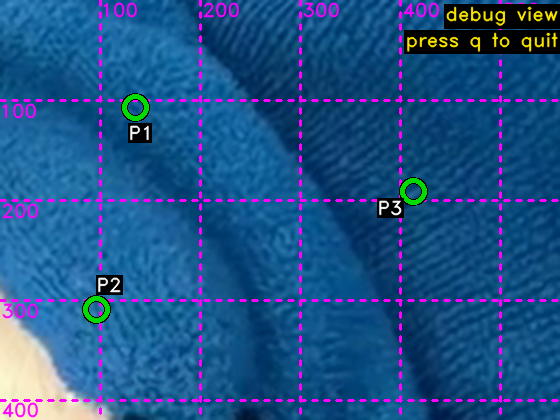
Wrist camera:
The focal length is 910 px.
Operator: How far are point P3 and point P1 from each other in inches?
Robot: 1.6 in
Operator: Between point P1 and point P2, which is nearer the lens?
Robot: point P2
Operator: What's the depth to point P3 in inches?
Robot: 5.3 in
